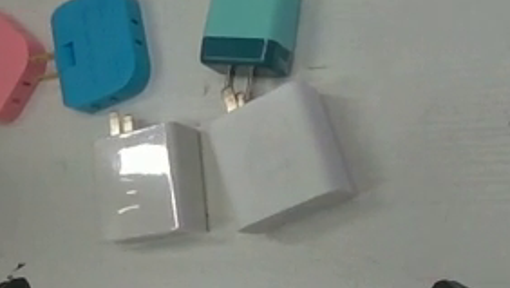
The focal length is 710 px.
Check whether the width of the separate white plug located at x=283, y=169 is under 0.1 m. yep
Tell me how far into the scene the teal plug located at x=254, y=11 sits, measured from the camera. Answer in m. 0.339 m
